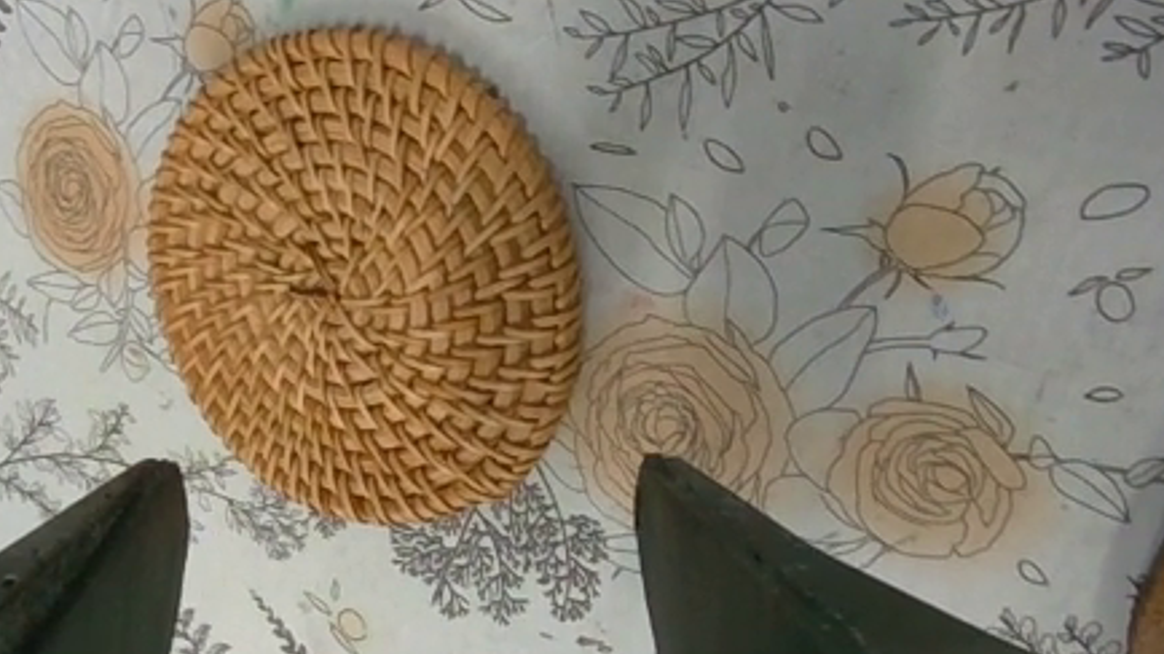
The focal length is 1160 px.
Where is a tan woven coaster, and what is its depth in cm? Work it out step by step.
Location: (368, 272)
Opposite edges: (364, 28), (364, 521)
Apparent size = 521 - 28 = 493 px
Actual size ≈ 9.7 cm
Distance from the camera = focal length × actual size / apparent size = 1160 × 9.7 / 493 = 22.8 cm
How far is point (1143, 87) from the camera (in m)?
0.151
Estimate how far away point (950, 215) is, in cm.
16.8
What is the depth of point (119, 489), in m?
0.127
